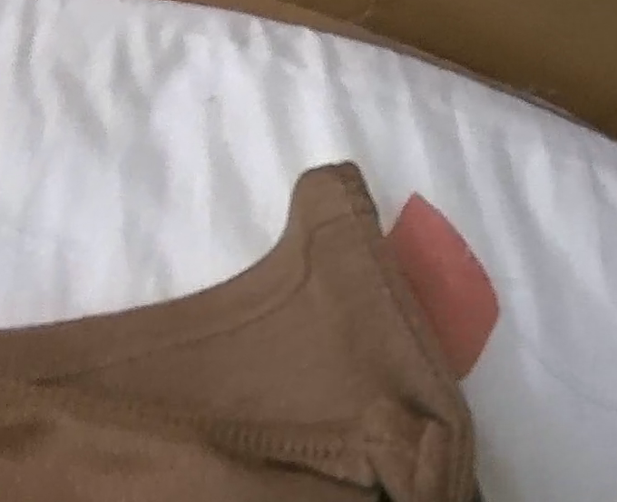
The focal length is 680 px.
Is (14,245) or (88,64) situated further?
(88,64)

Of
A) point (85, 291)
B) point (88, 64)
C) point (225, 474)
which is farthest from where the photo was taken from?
point (88, 64)

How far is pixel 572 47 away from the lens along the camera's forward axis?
0.252 m

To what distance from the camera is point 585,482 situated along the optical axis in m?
0.198

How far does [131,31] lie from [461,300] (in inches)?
5.84

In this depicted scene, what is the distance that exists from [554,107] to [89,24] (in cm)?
19.7

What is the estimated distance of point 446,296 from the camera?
0.699 ft

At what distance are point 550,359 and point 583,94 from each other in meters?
0.128

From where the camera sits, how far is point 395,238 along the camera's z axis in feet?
0.709

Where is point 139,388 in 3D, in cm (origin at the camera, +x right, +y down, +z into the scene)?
(-4.4, 3.4, 16.7)

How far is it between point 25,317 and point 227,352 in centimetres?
5.9

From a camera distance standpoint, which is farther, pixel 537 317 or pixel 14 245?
pixel 537 317

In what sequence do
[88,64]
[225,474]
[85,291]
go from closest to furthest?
[225,474], [85,291], [88,64]

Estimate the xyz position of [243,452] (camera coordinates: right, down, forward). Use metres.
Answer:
(-0.016, 0.046, 0.152)

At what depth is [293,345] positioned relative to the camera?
0.559ft

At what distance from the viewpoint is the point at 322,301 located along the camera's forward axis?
173 mm

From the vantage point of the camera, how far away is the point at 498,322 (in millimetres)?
214

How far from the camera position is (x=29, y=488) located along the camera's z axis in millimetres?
147

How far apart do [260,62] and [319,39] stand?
0.027 meters

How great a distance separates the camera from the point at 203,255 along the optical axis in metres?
0.197

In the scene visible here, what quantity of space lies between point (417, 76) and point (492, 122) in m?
0.033

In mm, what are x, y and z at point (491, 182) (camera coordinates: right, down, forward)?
(65, -25, 235)

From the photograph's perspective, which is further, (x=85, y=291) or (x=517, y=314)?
(x=517, y=314)
